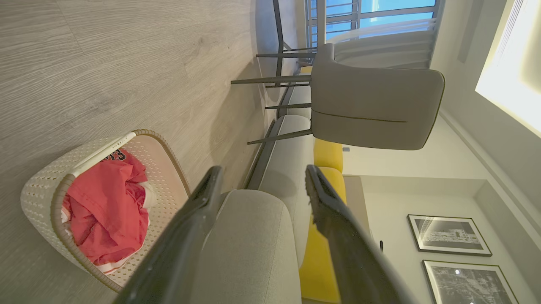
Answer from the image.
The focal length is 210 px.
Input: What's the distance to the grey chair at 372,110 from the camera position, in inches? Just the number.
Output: 36.2
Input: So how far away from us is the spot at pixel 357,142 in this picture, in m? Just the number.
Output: 1.063
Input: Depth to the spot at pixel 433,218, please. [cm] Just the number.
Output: 209.9
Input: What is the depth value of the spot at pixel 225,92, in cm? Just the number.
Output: 99.0
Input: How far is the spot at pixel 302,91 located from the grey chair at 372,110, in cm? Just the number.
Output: 134.7
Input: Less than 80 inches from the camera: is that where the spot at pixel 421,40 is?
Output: no
